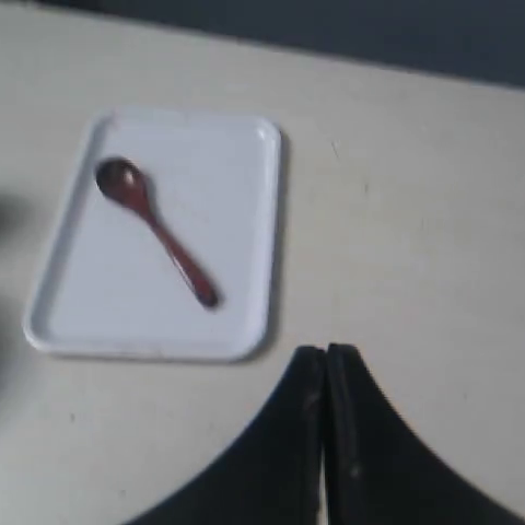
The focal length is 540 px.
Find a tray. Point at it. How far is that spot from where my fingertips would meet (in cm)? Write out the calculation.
Where the fingertips would meet: at (327, 382), depth ≈ 12.0 cm
Tray: at (111, 298), depth ≈ 46.6 cm
Forward = object depth - fingertip depth = 46.6 - 12.0 = 34.6 cm
Right of the fingertips ≈ -18.8 cm
Down from the fingertips ≈ 1.8 cm
Straight-line distance = sqrt(forward^2 + right^2 + down^2) = sqrt(34.6^2 + (-18.8)^2 + 1.8^2) = 39.4 cm
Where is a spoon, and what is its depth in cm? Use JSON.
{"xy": [120, 181], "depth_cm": 52.5}
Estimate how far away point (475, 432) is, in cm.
41.9
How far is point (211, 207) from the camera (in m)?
0.524
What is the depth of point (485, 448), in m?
0.413
